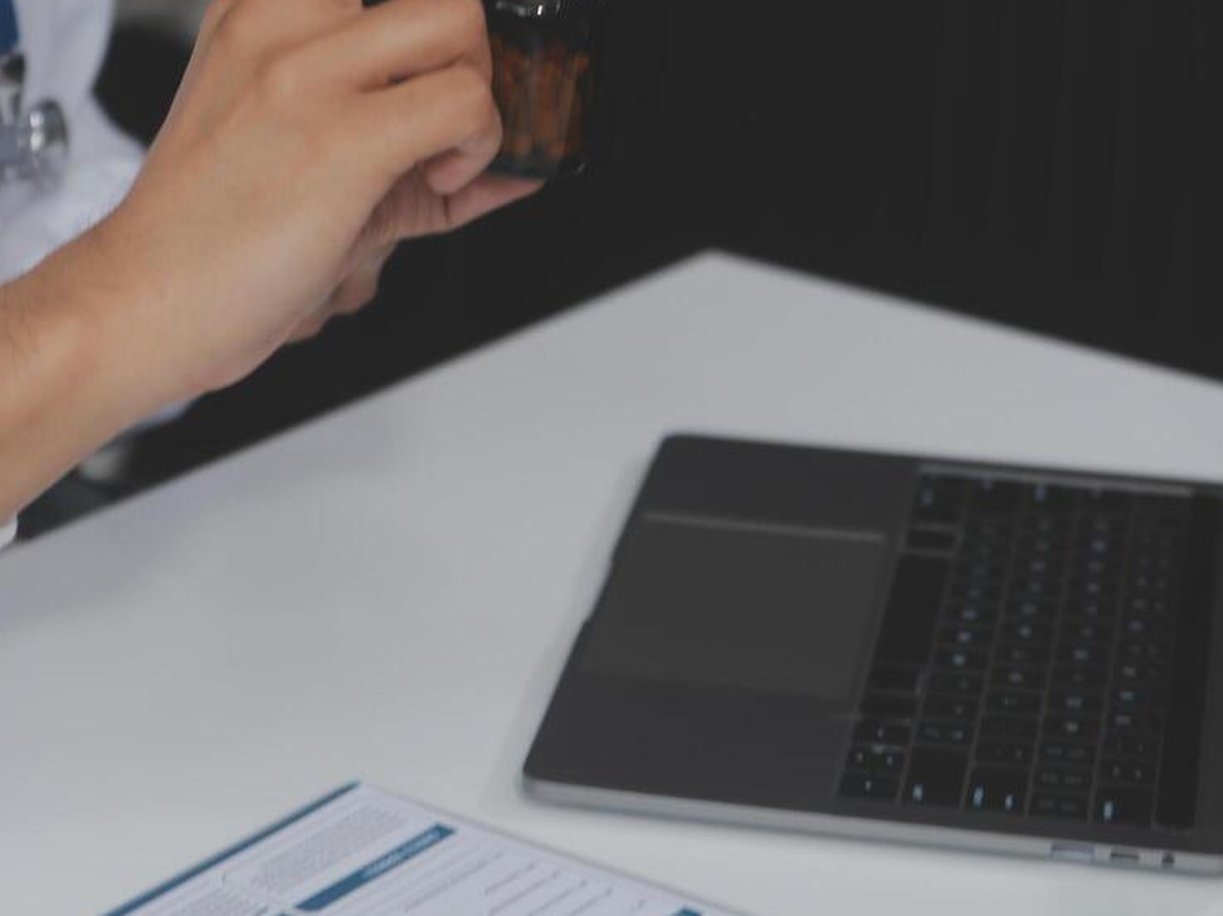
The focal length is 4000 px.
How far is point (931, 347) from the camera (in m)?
1.404
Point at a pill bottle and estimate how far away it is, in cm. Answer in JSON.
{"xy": [542, 27], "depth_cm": 108.7}
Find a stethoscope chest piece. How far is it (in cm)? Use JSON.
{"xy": [10, 129], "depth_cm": 140.1}
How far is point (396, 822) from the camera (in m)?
1.085
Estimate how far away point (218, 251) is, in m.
1.072
